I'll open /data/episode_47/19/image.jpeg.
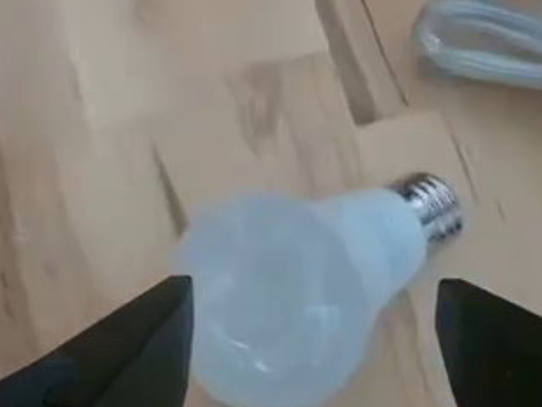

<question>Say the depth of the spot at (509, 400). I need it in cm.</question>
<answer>8.0 cm.</answer>
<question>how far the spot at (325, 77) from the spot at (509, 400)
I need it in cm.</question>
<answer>14.0 cm.</answer>
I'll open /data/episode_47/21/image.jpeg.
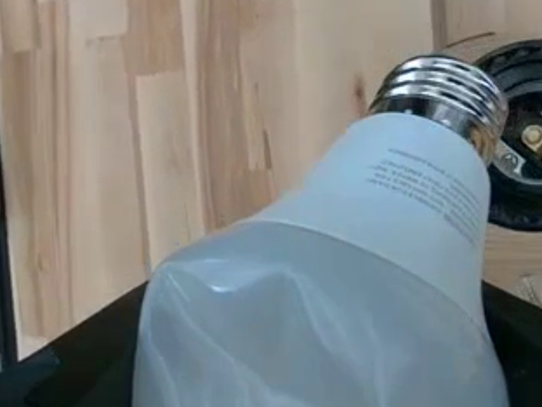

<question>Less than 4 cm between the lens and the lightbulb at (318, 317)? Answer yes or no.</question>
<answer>No.</answer>
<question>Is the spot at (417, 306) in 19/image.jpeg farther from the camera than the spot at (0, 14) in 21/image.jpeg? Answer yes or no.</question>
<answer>No.</answer>
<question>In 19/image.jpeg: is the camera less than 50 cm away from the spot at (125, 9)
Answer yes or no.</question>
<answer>Yes.</answer>
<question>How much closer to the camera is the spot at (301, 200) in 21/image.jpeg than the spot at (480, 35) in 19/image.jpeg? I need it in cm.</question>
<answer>10.1 cm.</answer>
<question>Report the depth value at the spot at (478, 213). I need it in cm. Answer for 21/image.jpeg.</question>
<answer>10.8 cm.</answer>
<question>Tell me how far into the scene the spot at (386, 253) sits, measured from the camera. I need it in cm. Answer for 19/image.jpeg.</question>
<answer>16.2 cm.</answer>
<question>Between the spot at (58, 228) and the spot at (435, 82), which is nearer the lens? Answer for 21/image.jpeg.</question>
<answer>The spot at (435, 82).</answer>
